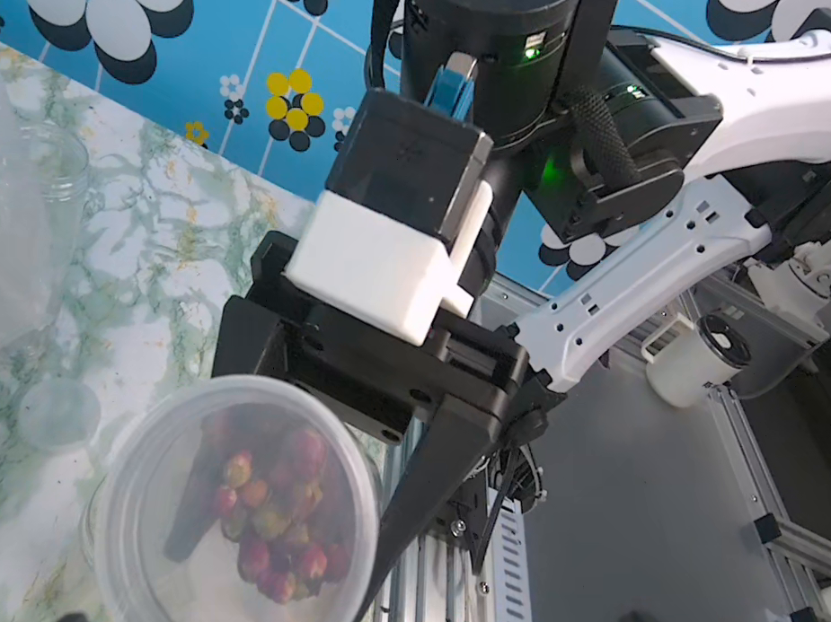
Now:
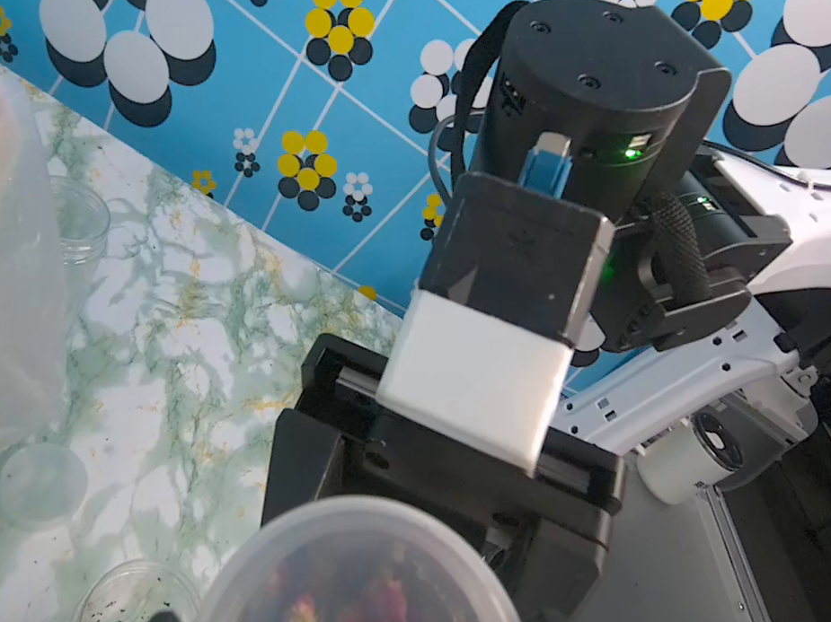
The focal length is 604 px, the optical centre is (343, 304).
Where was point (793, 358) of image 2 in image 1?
[765, 233]
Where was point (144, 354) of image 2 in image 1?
[147, 295]
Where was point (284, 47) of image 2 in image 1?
out of view
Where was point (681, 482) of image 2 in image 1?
[689, 384]
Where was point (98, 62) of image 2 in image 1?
[81, 24]
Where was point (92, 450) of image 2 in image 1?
[103, 383]
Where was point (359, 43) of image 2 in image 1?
out of view
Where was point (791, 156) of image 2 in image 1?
[781, 40]
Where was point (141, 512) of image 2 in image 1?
hidden
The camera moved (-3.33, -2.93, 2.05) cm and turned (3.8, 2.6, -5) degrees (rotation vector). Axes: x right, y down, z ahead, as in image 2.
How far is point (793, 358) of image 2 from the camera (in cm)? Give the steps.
Match in image 1: (765, 233)
Lens distortion: small
Corrected for the turn = (765, 233) rotated by (-3.8, -2.6, 5) degrees = (727, 309)
Shift in x = 727 − 793 = -66 px
Pixels from centre = 727 − 343 = 384 px
Depth = (focal length × move right − pixels from centre × move ahead) ÷ shift = (604 × (-3.33) − 384 × 2.05) ÷ (-66) = (-2011.32 − 787.2) ÷ (-66) = -2798.52 ÷ (-66) = 42.4 cm
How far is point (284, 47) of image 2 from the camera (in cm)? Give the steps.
Match in image 1: out of view, so can't triangulate
Estimated depth ≈ 68.7 cm
